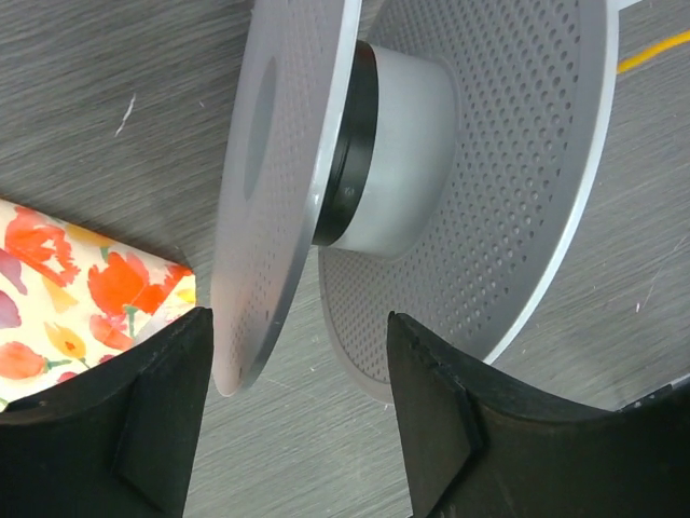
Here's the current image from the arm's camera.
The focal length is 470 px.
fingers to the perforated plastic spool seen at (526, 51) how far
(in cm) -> around 10.2 centimetres
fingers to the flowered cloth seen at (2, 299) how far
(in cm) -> around 20.0 centimetres
